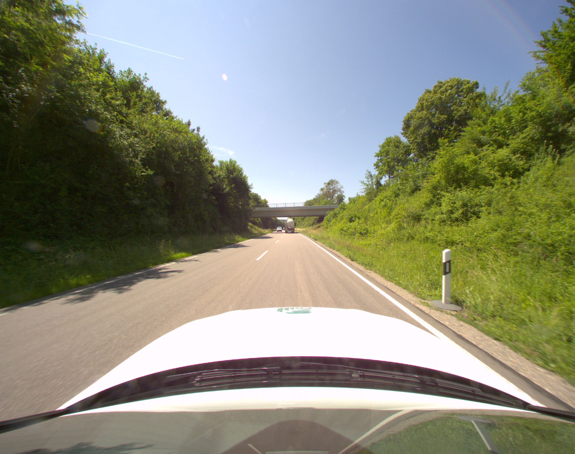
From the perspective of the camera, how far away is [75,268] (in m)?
7.12

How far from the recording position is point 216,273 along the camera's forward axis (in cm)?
736

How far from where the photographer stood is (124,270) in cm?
806

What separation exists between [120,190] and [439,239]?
18.7m

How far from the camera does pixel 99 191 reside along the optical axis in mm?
10780

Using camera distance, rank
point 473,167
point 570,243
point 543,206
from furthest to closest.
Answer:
point 473,167 > point 543,206 > point 570,243

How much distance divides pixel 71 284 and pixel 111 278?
3.54 ft

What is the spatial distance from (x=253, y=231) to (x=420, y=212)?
162 feet

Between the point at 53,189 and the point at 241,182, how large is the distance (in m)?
24.3

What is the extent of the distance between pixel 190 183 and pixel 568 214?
2313 cm

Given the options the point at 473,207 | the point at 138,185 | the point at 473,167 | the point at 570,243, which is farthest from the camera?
the point at 138,185

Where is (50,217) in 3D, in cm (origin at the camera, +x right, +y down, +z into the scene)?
(-1051, -36, 938)

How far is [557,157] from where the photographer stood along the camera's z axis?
36.9ft

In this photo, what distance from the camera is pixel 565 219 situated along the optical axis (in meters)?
5.80

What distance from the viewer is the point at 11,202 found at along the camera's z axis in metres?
8.24

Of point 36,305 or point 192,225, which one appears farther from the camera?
point 192,225

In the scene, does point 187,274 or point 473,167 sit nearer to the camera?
point 187,274

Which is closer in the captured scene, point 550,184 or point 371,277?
point 371,277

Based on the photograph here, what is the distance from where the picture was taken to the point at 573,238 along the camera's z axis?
18.7 ft

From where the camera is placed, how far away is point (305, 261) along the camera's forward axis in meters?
9.38

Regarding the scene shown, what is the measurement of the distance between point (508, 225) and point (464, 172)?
702 cm

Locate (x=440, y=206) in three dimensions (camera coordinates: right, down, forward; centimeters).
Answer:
(913, -118, 1321)

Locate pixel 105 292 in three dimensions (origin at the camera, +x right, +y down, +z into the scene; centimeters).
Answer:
(-467, 167, 540)
